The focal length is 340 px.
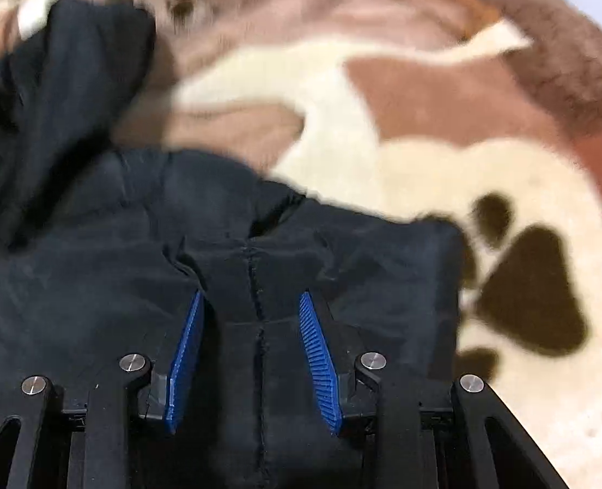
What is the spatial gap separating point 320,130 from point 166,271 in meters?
0.137

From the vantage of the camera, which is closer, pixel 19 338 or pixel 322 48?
pixel 19 338

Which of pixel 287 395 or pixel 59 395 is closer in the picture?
pixel 59 395

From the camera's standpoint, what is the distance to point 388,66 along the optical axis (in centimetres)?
24.2

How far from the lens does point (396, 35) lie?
0.273 m

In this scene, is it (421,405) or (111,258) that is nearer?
(421,405)

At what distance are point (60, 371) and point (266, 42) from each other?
32.4 centimetres

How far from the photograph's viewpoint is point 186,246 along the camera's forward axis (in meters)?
0.143

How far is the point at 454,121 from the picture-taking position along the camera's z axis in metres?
0.203

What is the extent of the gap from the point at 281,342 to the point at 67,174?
6.02 inches

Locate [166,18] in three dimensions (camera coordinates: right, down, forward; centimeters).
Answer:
(-14.1, -25.1, 28.9)

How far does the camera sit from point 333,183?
0.631 feet

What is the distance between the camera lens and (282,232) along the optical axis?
0.150 meters

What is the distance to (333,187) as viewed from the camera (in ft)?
0.627

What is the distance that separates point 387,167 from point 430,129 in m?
0.046

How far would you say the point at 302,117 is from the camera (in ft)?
0.738

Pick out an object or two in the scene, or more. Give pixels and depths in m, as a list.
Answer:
- jacket [89,274]: 0.138 m

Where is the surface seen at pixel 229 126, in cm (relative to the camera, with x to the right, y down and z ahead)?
(-5.0, -8.5, 22.9)
